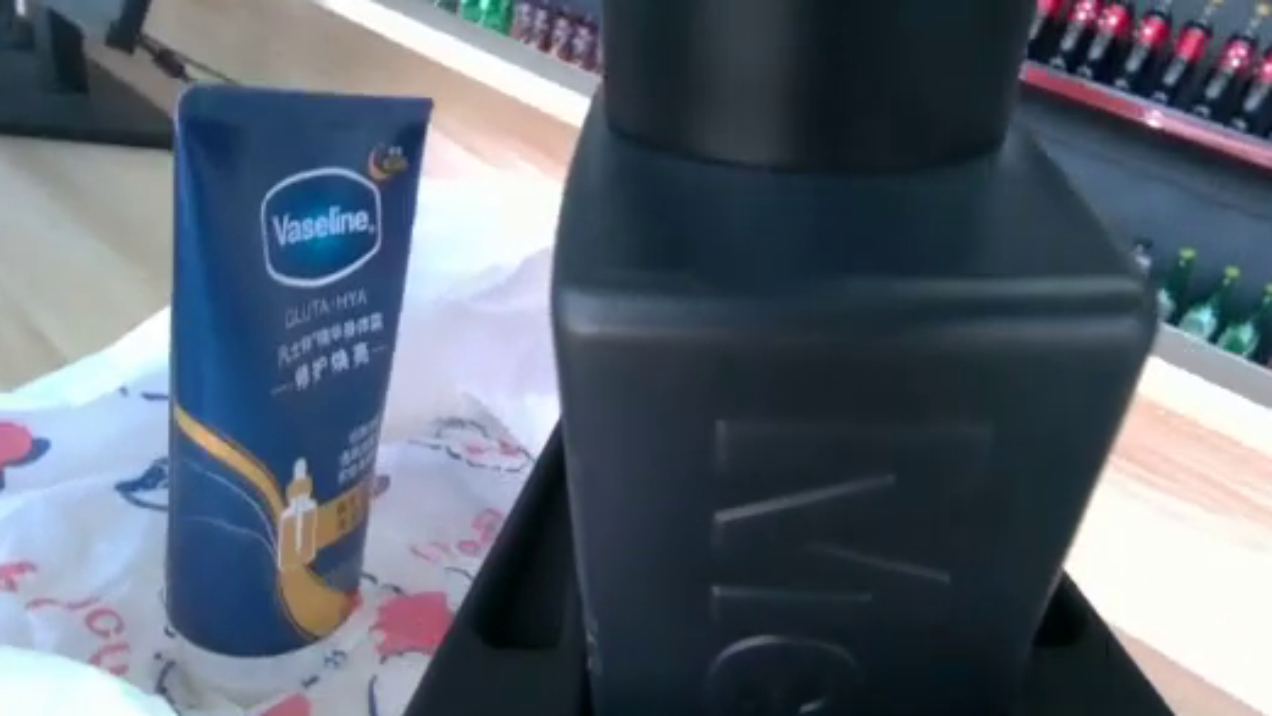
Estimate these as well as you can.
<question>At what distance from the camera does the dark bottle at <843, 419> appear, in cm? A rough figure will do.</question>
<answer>It's 5 cm away.</answer>
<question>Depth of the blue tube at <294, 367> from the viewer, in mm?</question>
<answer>That's 216 mm.</answer>
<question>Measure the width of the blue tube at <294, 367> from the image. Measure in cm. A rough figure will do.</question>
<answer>It measures about 6 cm.</answer>
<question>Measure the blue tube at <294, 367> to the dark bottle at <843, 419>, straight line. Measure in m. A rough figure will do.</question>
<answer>I get 0.20 m.</answer>
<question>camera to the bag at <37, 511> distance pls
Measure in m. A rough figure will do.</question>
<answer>It's roughly 0.24 m from the lens.</answer>
